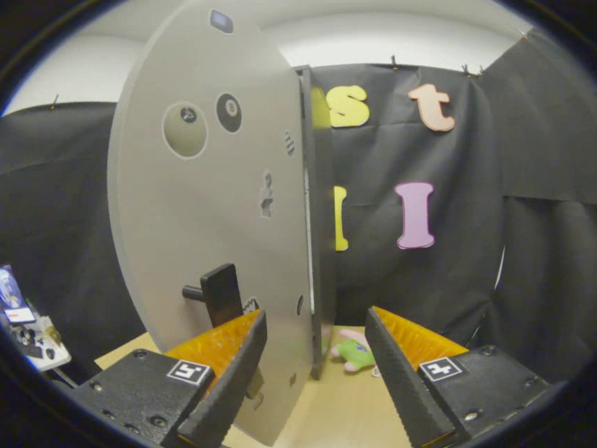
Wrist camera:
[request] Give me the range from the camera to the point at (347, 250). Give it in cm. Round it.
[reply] 94
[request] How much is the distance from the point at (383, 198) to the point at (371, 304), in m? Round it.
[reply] 0.55
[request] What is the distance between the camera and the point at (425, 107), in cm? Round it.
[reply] 76
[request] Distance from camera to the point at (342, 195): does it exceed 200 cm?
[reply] No.
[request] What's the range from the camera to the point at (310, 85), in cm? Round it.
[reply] 38
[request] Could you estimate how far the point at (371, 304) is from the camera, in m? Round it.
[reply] 0.94
